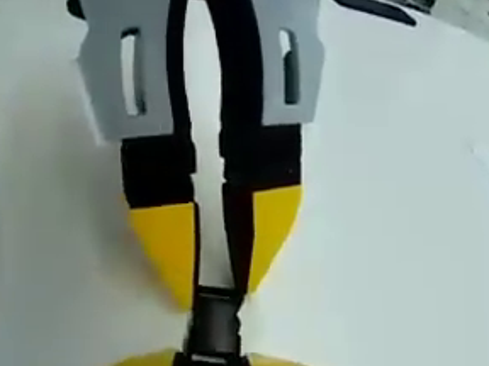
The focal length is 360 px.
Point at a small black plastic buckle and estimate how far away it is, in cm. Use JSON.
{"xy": [213, 339], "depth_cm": 12.8}
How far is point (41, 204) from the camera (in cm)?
15.7
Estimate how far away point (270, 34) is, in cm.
10.2
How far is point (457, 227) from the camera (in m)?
0.184
